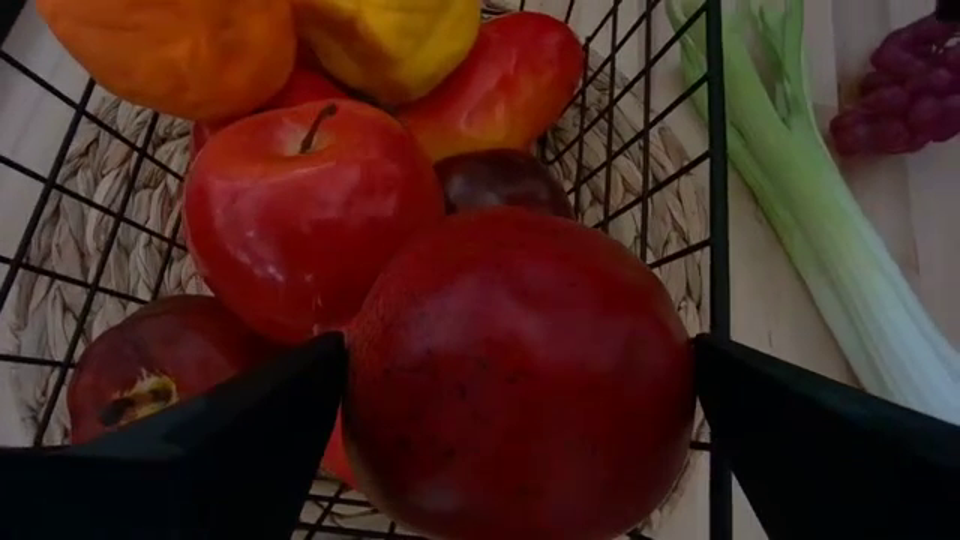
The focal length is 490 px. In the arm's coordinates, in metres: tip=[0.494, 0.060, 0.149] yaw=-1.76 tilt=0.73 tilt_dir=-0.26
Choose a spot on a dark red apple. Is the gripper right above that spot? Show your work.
Dark red apple: pixel (516, 381)
Spot straight below the gripper: (528, 359)
Offset right in the picture ~ -0.006 m
Offset up in the picture ~ -0.008 m
Picture right, in the arm's axes = (cos(yaw), sin(yaw)) = (cos(-1.76), sin(-1.76)) = (-0.188, -0.982)
Picture up, in the arm's axes = (-sin(yaw), cos(yaw)) = (0.982, -0.188)
Move = offset right * picture right + offset up * picture up = -0.006 * (-0.188, -0.982) + (-0.008) * (0.982, -0.188) = (-0.007, 0.007) m
Target = tip + move = (0.494, 0.060) + (-0.007, 0.007) = (0.487, 0.067) m
Length of the move = sqrt((-0.007)**2 + 0.007**2) = 0.010 m
Lined up (within 0.02 m)? 0.010 < 0.02, so yes
